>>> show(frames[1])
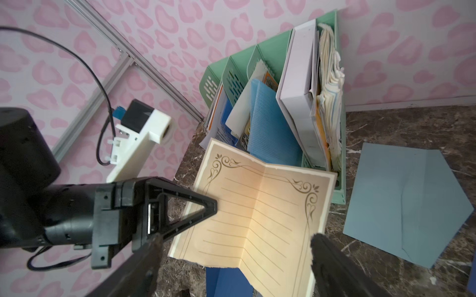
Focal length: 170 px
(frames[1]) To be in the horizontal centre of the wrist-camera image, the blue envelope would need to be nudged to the left.
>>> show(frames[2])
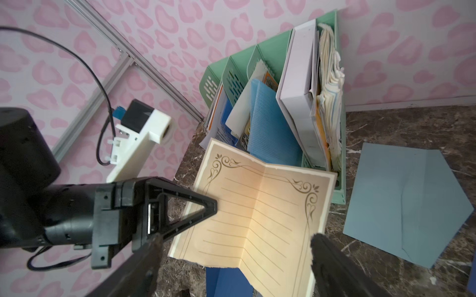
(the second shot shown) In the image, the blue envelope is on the right.
